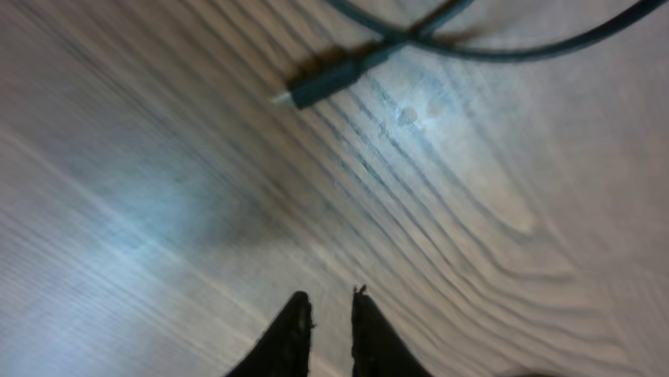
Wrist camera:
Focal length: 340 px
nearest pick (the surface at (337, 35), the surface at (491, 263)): The surface at (337, 35).
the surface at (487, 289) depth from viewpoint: 16.3 cm.
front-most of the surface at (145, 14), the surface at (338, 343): The surface at (145, 14).
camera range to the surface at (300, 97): 11.9 cm.
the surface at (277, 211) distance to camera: 13.7 cm.
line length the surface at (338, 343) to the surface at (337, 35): 13.9 cm.
